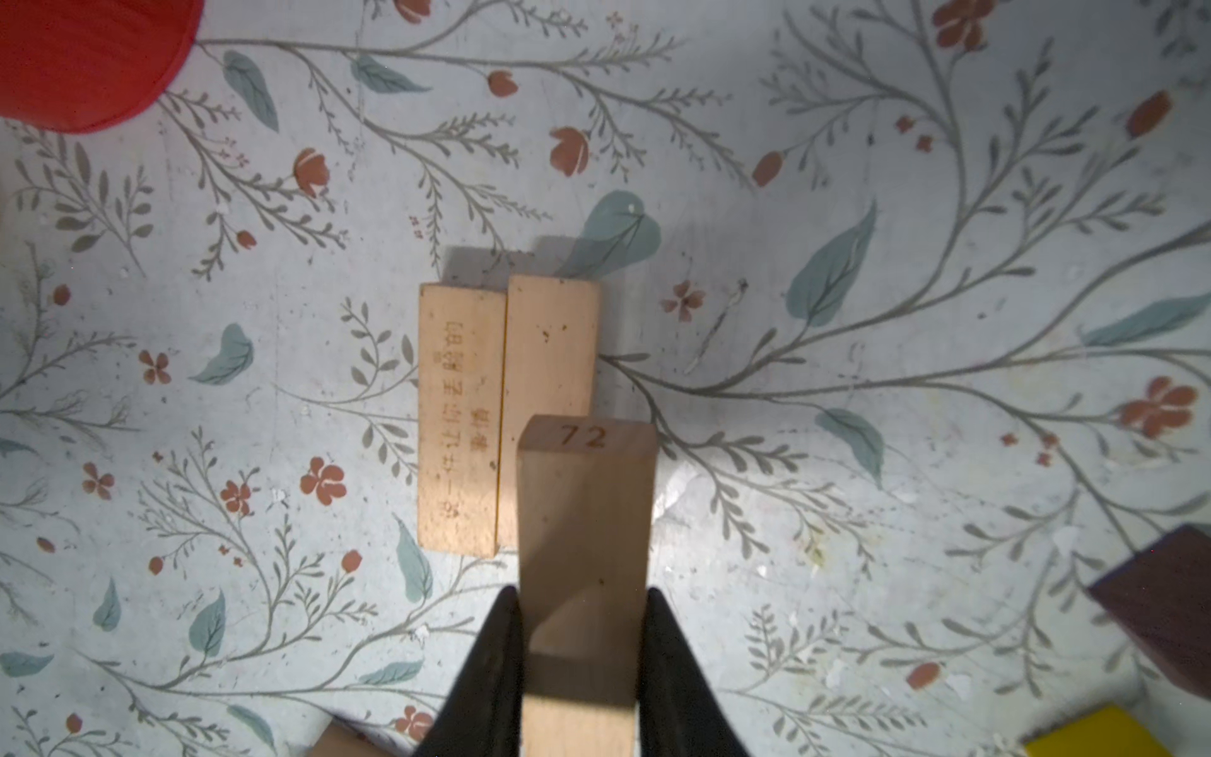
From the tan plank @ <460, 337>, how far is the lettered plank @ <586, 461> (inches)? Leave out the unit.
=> 2.3
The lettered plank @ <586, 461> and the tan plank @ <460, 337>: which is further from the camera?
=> tan plank
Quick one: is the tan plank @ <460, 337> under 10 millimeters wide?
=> no
